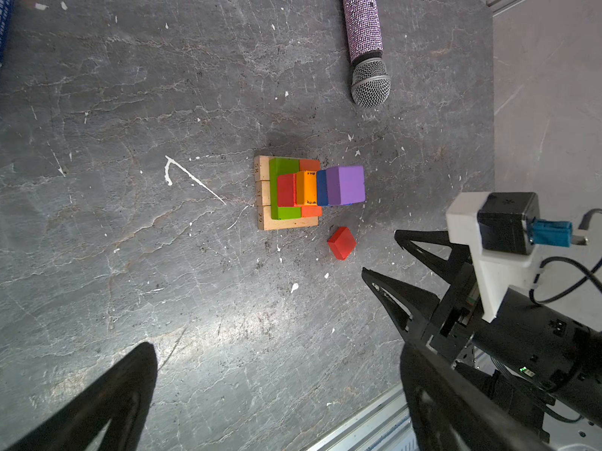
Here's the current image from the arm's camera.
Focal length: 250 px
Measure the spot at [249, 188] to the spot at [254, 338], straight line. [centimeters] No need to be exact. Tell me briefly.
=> The spot at [249, 188] and the spot at [254, 338] sit about 16cm from each other.
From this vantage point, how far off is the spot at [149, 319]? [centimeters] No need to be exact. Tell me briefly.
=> The distance between the lens and the spot at [149, 319] is 22cm.
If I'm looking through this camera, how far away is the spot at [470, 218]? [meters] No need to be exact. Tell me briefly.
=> The distance from the camera to the spot at [470, 218] is 0.19m.
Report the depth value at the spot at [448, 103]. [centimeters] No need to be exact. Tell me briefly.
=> The depth of the spot at [448, 103] is 52cm.
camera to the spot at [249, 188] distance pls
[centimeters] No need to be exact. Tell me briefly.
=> The z-distance from the camera to the spot at [249, 188] is 27cm.
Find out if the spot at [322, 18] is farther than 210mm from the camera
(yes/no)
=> yes
